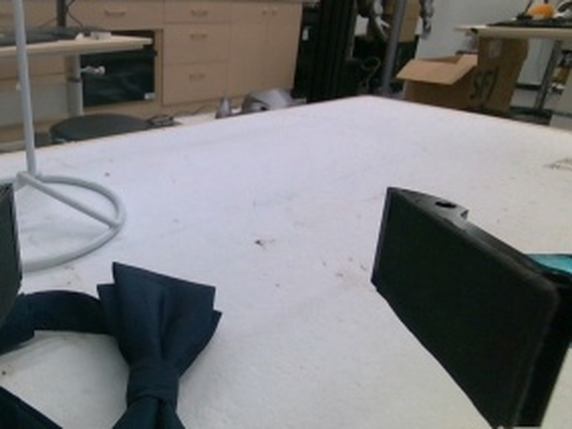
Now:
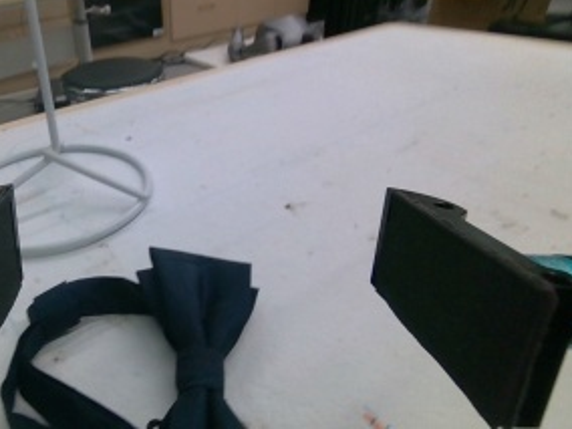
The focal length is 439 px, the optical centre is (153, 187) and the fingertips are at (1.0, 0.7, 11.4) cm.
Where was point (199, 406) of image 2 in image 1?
[148, 417]
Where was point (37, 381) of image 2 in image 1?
out of view
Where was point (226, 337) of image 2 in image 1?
[183, 354]
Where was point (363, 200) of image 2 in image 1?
[332, 240]
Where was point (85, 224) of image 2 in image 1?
[53, 247]
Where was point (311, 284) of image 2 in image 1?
[276, 314]
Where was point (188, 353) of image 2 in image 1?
[141, 364]
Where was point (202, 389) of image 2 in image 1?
[153, 400]
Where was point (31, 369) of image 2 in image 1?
out of view
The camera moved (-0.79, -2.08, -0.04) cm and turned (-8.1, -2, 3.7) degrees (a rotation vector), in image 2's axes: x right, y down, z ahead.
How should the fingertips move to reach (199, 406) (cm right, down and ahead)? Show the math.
Same point in image 1: (148, 417)
Lens distortion: small
Corrected for the turn = (148, 417) rotated by (8.1, 2, -3.7) degrees = (175, 342)
Parallax in y = 342 − 406 = -64 px
Pixels from centre = 342 − 187 = 155 px
Depth = (focal length × move down − pixels from centre × move ahead) ÷ parallax = (439 × (-2.08) − 155 × (-0.04)) ÷ (-64) = (-913.12 − (-6.2)) ÷ (-64) = -906.92 ÷ (-64) = 14.2 cm
Right of the camera = (x − centre x) × depth ÷ focal length = (199 − 153) × 14.2 ÷ 439 = 1.5 cm
Down from the camera = (y − centre y) × depth ÷ focal length = (406 − 187) × 14.2 ÷ 439 = 7.1 cm
From the fingertips = (right, down, depth) − fingertips = (1.5, 7.1, 14.2) − (1.0, 0.7, 11.4) = (0.5, 6.4, 2.8) cm
Between the fingers? no
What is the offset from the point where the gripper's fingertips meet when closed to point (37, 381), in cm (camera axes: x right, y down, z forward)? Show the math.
Same point in image 1: out of view, so can't triangulate
Depth ≈ 16.4 cm
Right of the camera = (x − centre x) × depth ÷ focal length = (37 − 153) × 16.4 ÷ 439 = -4.3 cm
Down from the camera = (y − centre y) × depth ÷ focal length = (381 − 187) × 16.4 ÷ 439 = 7.2 cm
From the fingertips = (right, down, depth) − fingertips = (-4.3, 7.2, 16.4) − (1.0, 0.7, 11.4) = (-5.3, 6.5, 5.0) cm
Between the fingers? no
